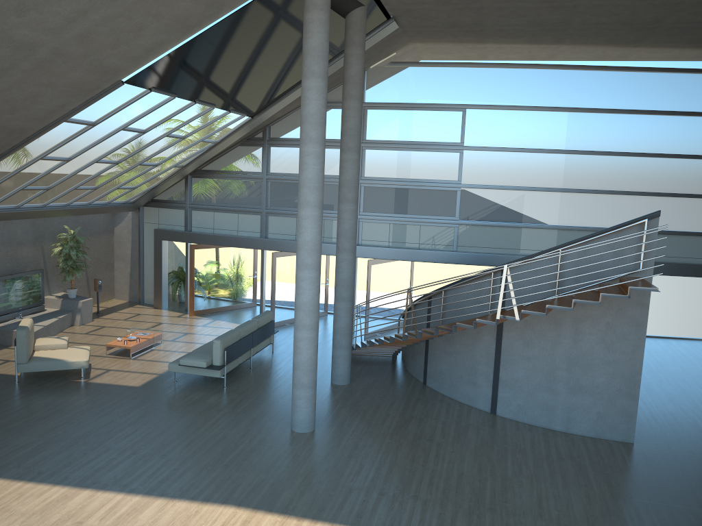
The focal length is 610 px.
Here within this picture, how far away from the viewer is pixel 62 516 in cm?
686

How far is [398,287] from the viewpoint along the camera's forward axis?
16.1 metres

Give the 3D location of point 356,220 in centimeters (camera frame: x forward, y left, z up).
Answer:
(1126, -10, 79)

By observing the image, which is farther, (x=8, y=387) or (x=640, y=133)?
(x=640, y=133)

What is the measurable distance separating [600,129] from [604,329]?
6567mm

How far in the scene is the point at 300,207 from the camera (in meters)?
8.95

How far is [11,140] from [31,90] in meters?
1.62

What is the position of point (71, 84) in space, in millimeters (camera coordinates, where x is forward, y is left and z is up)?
(8752, 4022, 2571)

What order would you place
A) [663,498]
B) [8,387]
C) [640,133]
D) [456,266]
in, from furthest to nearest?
1. [456,266]
2. [640,133]
3. [8,387]
4. [663,498]

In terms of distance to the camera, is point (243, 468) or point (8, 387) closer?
point (243, 468)

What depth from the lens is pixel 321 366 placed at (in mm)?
12676

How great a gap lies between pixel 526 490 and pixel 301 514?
2958 millimetres

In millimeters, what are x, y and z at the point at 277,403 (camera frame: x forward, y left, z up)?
(10513, 1274, -2436)

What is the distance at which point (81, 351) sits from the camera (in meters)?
11.7

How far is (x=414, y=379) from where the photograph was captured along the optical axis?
39.7 feet

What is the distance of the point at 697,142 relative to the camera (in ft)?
46.1

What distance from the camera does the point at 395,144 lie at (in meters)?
14.7

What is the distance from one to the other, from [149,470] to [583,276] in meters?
6.91

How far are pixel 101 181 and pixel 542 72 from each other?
34.1ft

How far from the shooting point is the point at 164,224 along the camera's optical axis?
56.6 ft

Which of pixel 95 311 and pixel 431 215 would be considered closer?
pixel 431 215

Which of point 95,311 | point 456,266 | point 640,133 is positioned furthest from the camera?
point 456,266

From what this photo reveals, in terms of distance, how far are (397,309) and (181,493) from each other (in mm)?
9509
